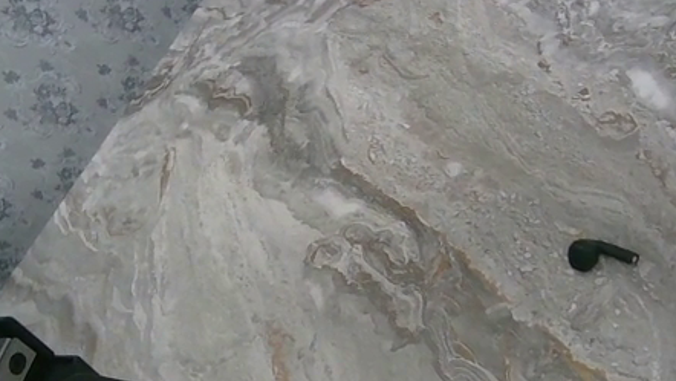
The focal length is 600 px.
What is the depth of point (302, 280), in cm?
39.3
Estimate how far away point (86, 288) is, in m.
0.50
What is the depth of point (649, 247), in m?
0.29
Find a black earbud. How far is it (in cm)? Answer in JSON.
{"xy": [583, 253], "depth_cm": 29.9}
